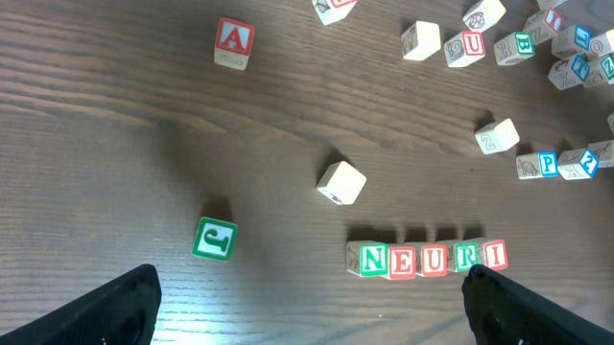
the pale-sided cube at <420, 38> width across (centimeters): 4.2
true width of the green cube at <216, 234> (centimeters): 2.9
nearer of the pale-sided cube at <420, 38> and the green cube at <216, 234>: green cube
